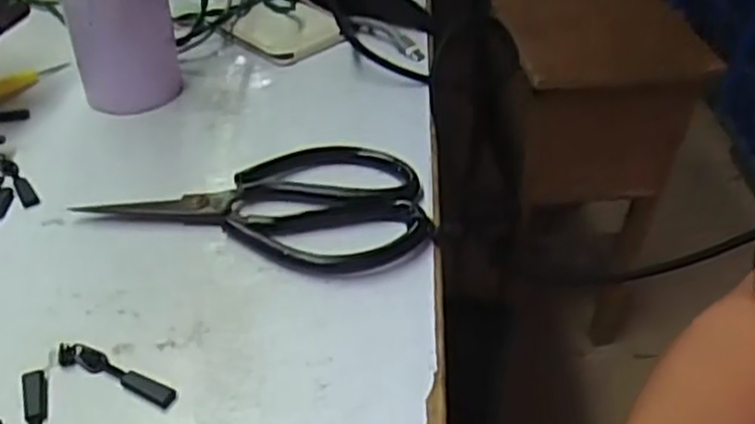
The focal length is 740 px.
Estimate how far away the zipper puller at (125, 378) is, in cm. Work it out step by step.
Edges: (58, 349), (176, 398)
Physical size ~ 5.5 cm
Apparent size = sqrt((176 - 58)**2 + (398 - 349)**2) = 128 px
Depth = focal length * physical size / apparent size = 740 * 5.5 / 128 = 31.8 cm
